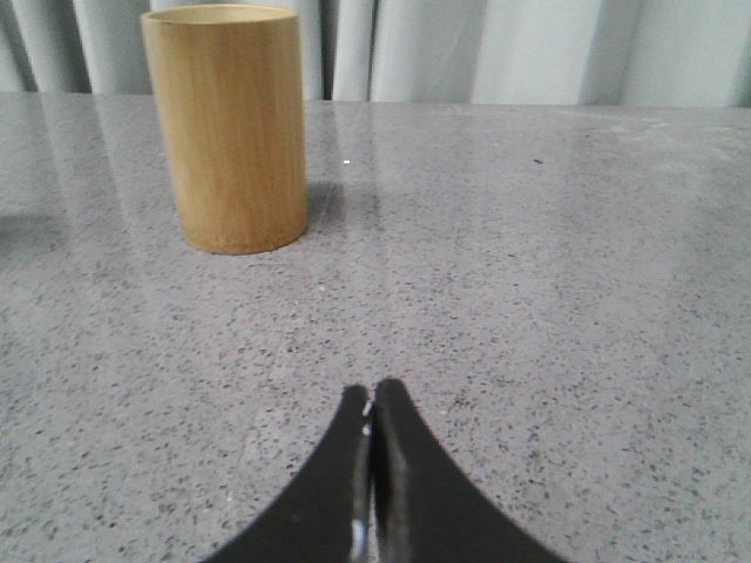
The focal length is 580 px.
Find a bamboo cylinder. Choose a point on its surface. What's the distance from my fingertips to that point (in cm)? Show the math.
Where the fingertips would meet: pixel (386, 426), depth ≈ 11.7 cm
Bamboo cylinder: pixel (229, 128), depth ≈ 30.4 cm
Ahead = object depth - fingertip depth = 30.4 - 11.7 = 18.7 cm
Right of the fingertips ≈ -7.8 cm
Down from the fingertips ≈ -10.5 cm
Straight-line distance = √(ahead² + right² + down²) = √(18.7² + (-7.8)² + (-10.5)²) = 22.8 cm
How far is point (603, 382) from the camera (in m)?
0.249
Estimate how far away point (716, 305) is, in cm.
30.1
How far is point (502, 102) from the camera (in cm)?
68.3
